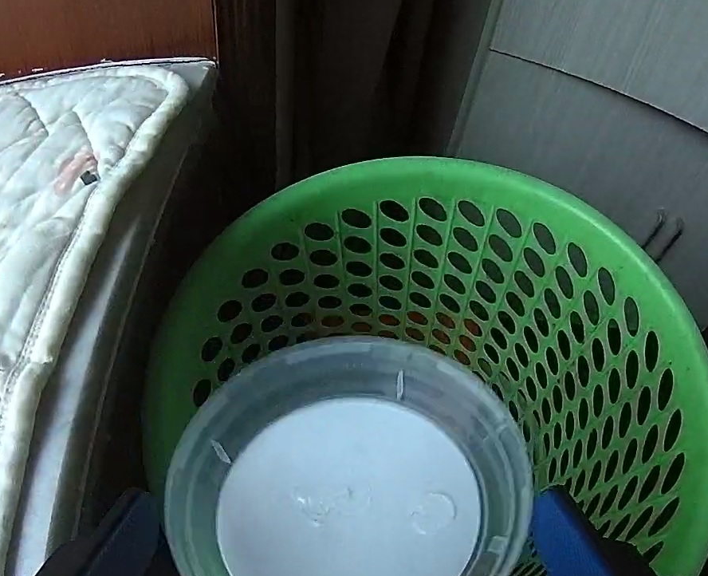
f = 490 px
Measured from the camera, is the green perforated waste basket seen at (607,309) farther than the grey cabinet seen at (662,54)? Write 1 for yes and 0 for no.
0
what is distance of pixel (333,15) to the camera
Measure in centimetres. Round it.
52 cm
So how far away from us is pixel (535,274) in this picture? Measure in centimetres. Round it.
30 cm
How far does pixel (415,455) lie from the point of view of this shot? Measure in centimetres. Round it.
12 cm
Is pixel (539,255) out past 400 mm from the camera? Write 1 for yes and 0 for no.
0
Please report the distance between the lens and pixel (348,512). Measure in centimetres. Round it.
11 cm
